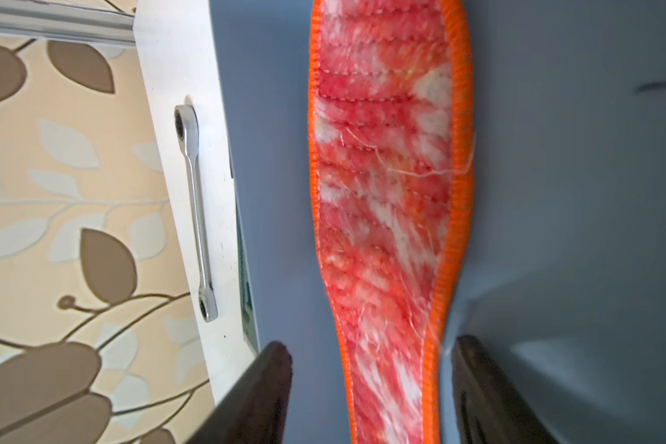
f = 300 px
After going 1.2 centimetres forward, am I still short of the insole? -> yes
What is the two-direction offset between the gripper axis and the insole (cm)? No need to be exact. Don't use digits. -> one centimetre to the right, seven centimetres up
